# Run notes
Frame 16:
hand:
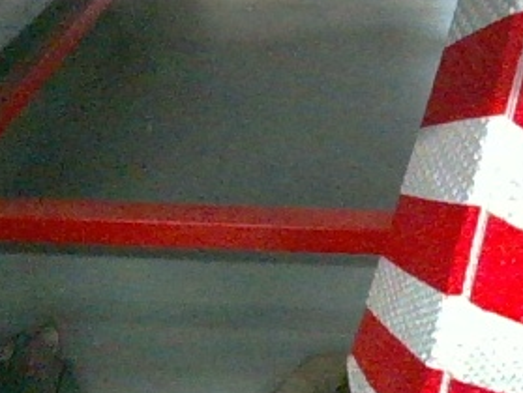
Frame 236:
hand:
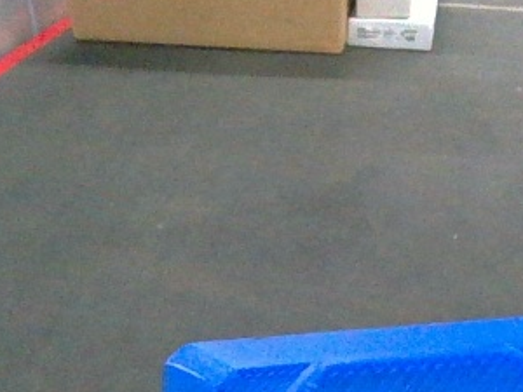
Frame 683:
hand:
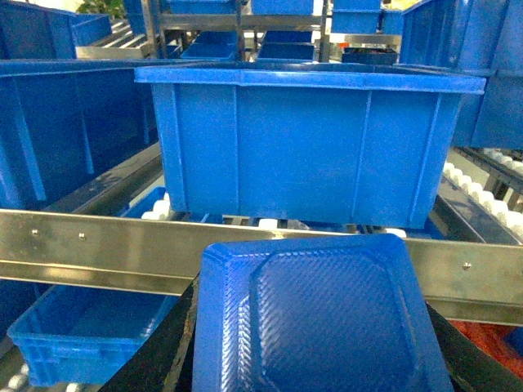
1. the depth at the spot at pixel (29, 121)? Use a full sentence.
From where the picture was taken, the spot at pixel (29, 121) is about 36.4 cm away.
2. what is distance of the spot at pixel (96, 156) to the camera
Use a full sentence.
The spot at pixel (96, 156) has a depth from the camera of 48.2 cm.
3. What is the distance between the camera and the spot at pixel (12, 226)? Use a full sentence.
The camera is separated from the spot at pixel (12, 226) by 35.6 cm.
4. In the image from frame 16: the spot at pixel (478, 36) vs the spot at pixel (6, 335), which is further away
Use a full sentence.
Ranking the spot at pixel (478, 36) and the spot at pixel (6, 335) by depth, the farther comes out as the spot at pixel (6, 335).
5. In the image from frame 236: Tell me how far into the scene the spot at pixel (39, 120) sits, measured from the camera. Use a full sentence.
From the lens, the spot at pixel (39, 120) is about 95.5 cm away.
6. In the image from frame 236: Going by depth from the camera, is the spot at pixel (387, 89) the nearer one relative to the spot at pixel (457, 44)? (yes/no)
yes
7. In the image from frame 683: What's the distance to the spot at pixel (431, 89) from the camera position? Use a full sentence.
The spot at pixel (431, 89) sits 30.6 cm from the camera.
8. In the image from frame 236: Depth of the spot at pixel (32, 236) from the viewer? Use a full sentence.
By my estimate, the spot at pixel (32, 236) is 69.5 cm from the camera.
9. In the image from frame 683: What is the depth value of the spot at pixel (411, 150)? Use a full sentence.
Seen from the camera, the spot at pixel (411, 150) lies at a depth of 34.0 cm.
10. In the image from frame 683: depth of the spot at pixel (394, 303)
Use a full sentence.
From where the picture was taken, the spot at pixel (394, 303) is about 6.6 cm away.
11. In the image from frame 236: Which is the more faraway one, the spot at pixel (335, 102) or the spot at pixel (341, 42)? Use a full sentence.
When the spot at pixel (335, 102) and the spot at pixel (341, 42) are compared by camera distance, the farther is the spot at pixel (341, 42).
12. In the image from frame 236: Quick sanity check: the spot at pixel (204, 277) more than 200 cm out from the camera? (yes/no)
no
